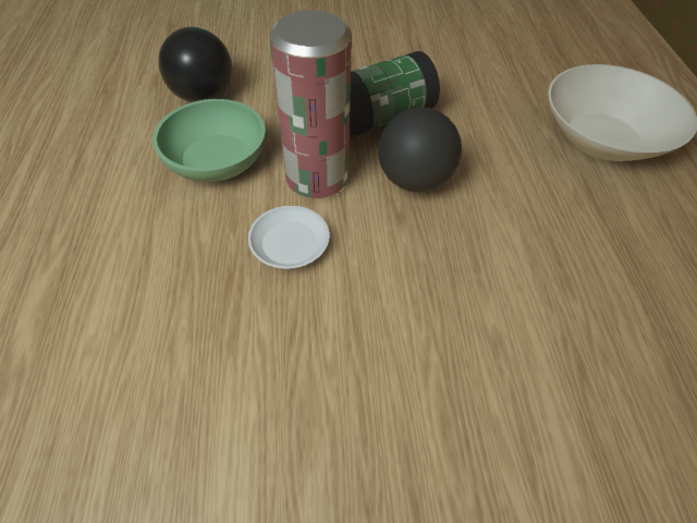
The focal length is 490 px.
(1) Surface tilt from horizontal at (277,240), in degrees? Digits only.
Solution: 0
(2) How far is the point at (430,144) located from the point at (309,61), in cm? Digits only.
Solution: 11
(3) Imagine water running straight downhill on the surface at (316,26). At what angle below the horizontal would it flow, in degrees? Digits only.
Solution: 0
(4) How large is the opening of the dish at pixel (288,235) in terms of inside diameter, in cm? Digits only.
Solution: 6
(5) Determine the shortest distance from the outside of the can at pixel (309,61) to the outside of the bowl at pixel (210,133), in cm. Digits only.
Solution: 2
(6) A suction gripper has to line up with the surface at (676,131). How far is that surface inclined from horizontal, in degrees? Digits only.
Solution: 52
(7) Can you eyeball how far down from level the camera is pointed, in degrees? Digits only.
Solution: 54
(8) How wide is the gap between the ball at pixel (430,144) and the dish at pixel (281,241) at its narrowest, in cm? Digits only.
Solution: 6
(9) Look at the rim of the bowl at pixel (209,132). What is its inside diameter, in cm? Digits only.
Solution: 9
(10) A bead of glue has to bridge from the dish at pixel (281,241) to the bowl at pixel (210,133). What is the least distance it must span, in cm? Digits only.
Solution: 4
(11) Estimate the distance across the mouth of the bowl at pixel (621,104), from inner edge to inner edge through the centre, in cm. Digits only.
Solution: 12
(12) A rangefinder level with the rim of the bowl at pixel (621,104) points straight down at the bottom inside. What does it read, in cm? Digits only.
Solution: 3
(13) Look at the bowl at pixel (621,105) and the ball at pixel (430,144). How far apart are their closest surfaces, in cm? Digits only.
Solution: 10
